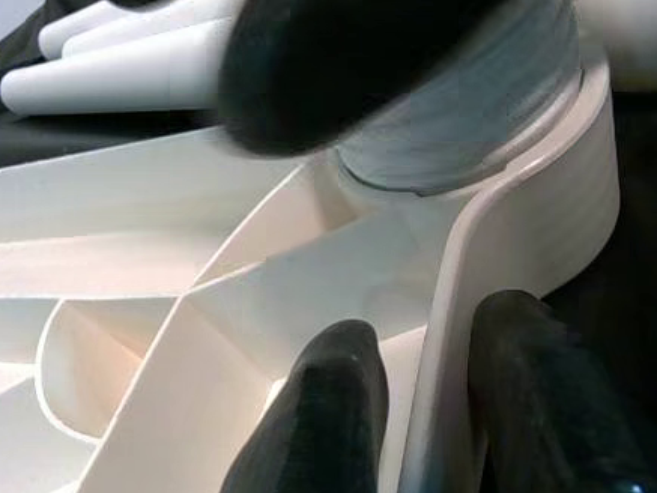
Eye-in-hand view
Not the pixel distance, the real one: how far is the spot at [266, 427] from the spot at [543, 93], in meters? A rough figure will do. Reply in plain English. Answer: Roughly 0.07 m.
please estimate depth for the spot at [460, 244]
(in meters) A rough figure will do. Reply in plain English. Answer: Roughly 0.10 m.
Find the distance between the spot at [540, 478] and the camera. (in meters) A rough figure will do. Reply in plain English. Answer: It's roughly 0.06 m from the lens.
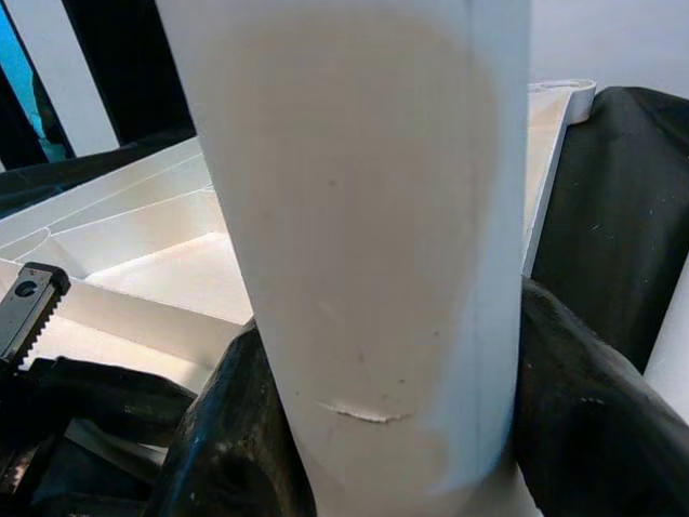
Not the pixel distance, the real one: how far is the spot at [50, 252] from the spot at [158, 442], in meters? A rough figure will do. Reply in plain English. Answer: Roughly 0.22 m.
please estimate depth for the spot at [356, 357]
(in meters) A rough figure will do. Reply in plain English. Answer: Roughly 0.06 m.
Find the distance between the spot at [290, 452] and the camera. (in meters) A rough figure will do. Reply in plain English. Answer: It's roughly 0.06 m from the lens.
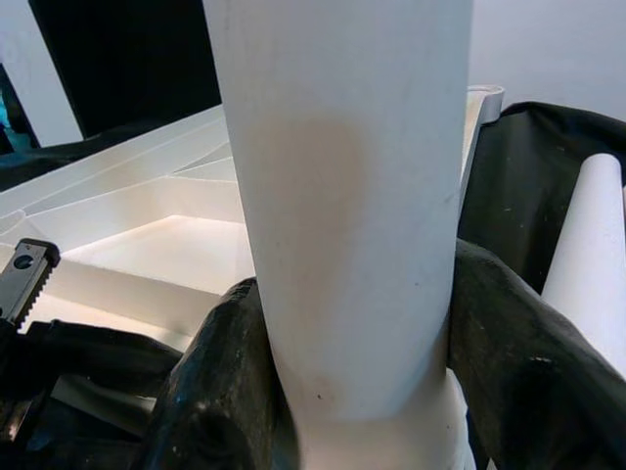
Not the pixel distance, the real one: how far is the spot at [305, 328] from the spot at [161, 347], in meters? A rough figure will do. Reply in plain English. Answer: Roughly 0.11 m.
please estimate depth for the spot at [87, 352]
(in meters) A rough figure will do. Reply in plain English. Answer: Roughly 0.14 m.
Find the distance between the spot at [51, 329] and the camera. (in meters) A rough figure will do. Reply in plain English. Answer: It's roughly 0.14 m from the lens.
